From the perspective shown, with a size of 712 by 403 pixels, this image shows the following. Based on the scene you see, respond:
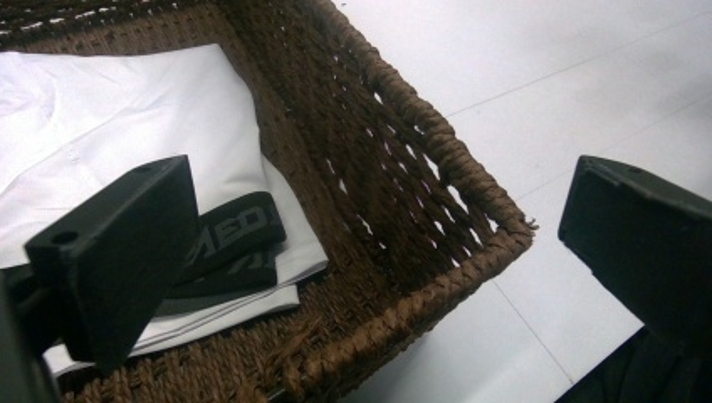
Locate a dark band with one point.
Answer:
(239, 227)

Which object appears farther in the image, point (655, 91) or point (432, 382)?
point (655, 91)

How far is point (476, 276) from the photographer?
100mm

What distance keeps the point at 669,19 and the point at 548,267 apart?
0.41m

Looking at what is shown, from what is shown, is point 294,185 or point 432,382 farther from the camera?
point 294,185

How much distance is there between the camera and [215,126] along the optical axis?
25.1 cm

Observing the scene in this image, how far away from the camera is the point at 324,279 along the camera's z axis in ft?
0.71

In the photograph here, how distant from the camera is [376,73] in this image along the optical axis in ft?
0.48

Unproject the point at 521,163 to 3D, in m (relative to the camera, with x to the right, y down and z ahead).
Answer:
(0.131, -0.030, 0.288)

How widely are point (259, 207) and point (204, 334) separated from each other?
7.4 centimetres

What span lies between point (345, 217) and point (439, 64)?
0.20m

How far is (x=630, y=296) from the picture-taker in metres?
0.07

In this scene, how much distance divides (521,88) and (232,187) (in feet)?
0.90

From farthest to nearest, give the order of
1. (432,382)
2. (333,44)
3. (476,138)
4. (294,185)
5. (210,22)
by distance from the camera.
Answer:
(210,22), (476,138), (294,185), (432,382), (333,44)

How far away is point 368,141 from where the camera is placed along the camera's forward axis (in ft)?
0.59

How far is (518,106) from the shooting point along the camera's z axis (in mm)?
324

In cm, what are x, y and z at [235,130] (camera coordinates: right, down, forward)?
(-8.1, -4.9, 24.7)

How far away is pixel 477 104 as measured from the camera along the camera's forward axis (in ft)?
1.05
